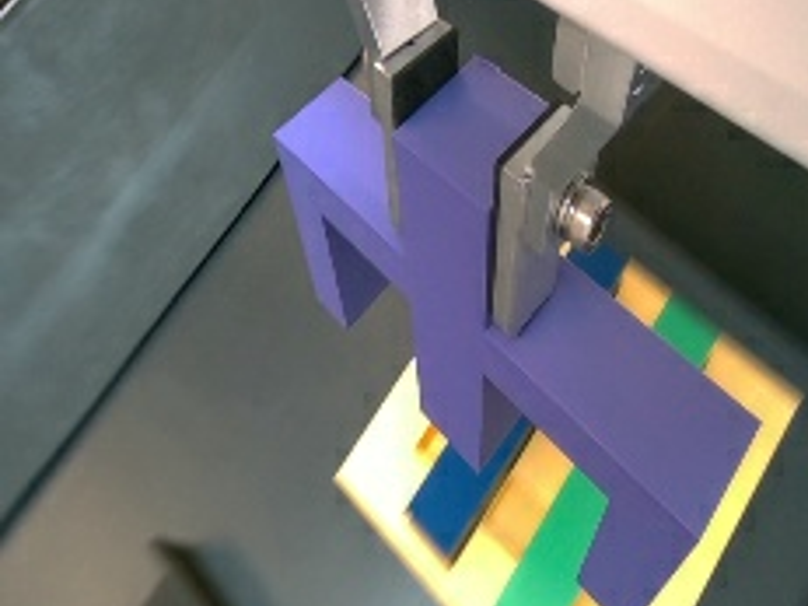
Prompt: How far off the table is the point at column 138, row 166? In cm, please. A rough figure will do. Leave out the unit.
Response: 6

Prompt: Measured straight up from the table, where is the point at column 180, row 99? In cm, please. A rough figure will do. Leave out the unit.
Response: 7

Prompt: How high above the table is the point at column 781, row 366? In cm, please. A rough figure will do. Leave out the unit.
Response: 0

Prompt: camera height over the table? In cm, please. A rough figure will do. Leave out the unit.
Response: 44

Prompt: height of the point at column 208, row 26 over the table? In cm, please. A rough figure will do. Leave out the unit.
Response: 8

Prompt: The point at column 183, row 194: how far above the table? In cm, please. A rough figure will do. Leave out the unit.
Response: 4

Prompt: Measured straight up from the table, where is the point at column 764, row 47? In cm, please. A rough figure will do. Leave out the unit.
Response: 39

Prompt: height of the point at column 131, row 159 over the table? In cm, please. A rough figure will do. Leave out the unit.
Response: 7

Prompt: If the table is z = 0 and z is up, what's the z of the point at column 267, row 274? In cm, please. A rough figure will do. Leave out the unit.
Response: 0

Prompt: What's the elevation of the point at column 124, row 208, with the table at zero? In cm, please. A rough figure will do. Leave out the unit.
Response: 6

